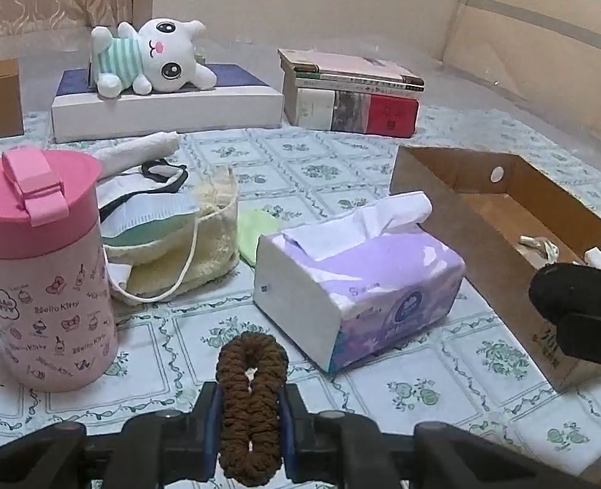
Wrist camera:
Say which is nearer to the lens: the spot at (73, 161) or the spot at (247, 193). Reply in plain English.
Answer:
Checking the spot at (73, 161) against the spot at (247, 193), the one with less depth is the spot at (73, 161).
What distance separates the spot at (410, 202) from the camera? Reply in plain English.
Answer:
From where the picture was taken, the spot at (410, 202) is about 36.6 centimetres away.
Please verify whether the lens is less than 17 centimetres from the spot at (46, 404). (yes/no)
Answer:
No.
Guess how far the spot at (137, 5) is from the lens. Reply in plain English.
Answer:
The range from the camera to the spot at (137, 5) is 165.4 centimetres.
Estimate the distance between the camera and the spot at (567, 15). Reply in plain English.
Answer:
The depth of the spot at (567, 15) is 128.0 centimetres.
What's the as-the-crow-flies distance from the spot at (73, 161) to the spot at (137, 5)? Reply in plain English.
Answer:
The estimated distance from the spot at (137, 5) to the spot at (73, 161) is 176.8 centimetres.
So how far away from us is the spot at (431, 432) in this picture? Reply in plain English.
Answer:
From where the picture was taken, the spot at (431, 432) is about 9.1 centimetres away.
